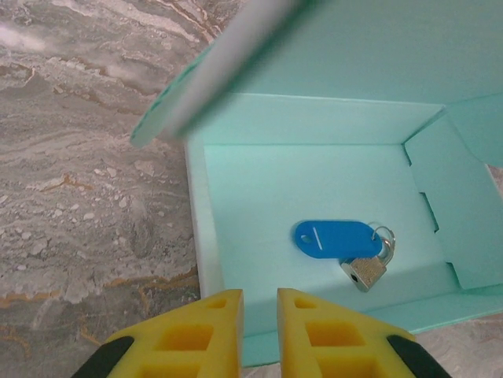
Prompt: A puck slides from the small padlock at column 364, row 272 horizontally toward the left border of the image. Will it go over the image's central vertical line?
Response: yes

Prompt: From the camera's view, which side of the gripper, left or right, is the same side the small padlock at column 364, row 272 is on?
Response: right

